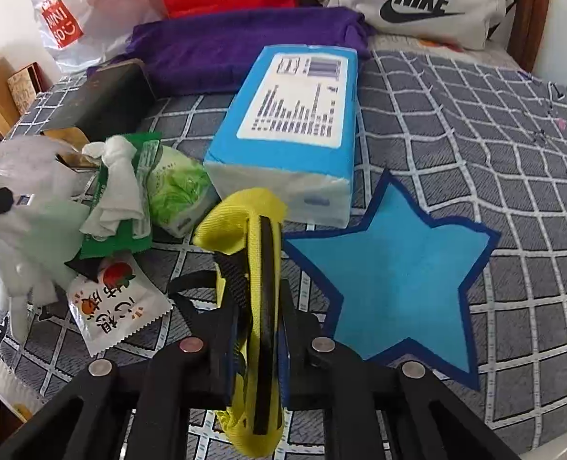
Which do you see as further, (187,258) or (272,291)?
(187,258)

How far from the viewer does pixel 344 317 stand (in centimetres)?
16.5

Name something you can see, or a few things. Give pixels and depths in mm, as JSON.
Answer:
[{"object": "blue star", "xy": [393, 270], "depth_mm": 175}, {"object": "blue tissue pack", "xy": [293, 127], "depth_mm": 172}]

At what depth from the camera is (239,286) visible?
107 millimetres

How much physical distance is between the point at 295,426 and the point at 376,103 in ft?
0.92

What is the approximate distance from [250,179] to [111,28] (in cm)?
44.2

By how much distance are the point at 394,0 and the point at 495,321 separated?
423 millimetres

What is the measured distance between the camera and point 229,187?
184 mm

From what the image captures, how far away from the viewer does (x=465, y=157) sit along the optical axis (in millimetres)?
209

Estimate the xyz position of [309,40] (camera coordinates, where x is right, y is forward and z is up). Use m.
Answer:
(0.042, 0.345, 0.261)

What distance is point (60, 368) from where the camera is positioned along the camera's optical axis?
0.15m

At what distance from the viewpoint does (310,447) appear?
12.5 cm

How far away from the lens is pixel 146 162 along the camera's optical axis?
0.21m

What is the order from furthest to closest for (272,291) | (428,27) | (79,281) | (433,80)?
(428,27), (433,80), (79,281), (272,291)

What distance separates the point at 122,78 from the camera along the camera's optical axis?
0.793ft

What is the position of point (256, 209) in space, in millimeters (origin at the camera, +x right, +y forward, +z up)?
(-11, 123, 9)

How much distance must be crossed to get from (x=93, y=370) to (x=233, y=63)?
295mm

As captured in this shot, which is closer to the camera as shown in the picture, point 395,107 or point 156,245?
point 156,245
